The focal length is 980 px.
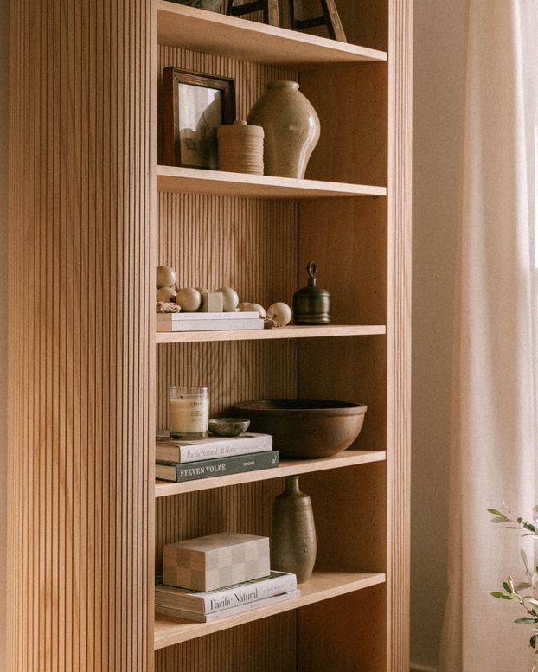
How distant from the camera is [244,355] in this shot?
8.36ft

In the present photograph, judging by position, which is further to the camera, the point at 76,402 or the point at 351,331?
the point at 351,331

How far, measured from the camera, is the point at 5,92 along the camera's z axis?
2.06 metres

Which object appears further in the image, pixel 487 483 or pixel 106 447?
pixel 487 483

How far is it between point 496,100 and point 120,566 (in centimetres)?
156

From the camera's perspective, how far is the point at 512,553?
2570 mm

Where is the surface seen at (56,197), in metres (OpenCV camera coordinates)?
(-0.41, -0.27, 1.90)

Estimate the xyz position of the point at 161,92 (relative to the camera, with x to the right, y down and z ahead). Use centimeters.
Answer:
(-25, -56, 225)

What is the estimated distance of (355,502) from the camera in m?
2.55

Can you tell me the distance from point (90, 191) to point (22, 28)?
386 millimetres

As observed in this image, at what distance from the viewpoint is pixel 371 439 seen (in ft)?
8.25

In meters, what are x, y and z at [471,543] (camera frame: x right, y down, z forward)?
(0.54, 0.55, 2.60)

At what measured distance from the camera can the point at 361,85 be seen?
251cm

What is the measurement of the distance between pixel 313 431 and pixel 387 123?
0.79m

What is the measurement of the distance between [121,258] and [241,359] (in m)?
0.74

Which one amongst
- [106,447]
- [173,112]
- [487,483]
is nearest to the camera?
[106,447]

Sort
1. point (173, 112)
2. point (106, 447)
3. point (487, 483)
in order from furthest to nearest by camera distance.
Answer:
point (487, 483), point (173, 112), point (106, 447)

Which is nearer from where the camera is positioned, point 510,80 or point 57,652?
point 57,652

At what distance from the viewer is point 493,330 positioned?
8.50 ft

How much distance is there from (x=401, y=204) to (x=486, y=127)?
1.13ft

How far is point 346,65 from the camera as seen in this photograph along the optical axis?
252cm

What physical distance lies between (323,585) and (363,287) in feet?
2.48

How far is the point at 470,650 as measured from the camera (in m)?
2.60
